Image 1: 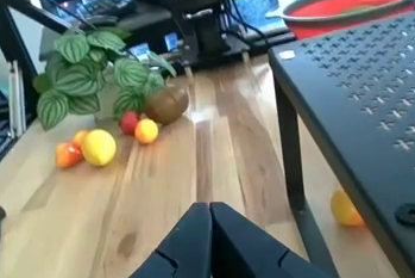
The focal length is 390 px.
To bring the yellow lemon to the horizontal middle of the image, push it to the right.
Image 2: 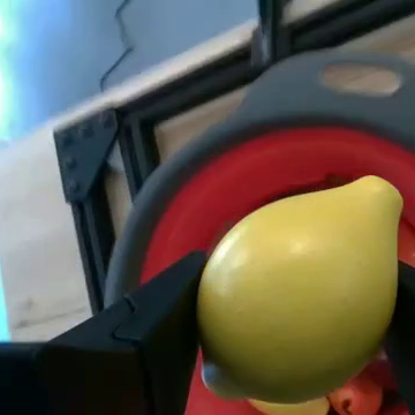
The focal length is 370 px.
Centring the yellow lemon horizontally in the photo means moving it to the left.
